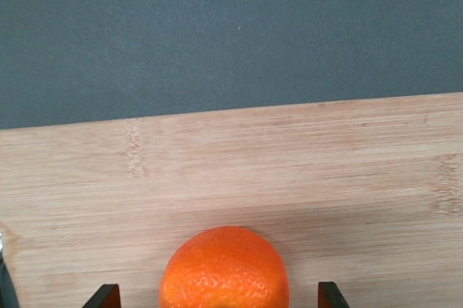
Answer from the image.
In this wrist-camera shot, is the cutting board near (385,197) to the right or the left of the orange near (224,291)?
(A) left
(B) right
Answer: B
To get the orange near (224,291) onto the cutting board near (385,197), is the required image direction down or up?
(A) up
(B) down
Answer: A
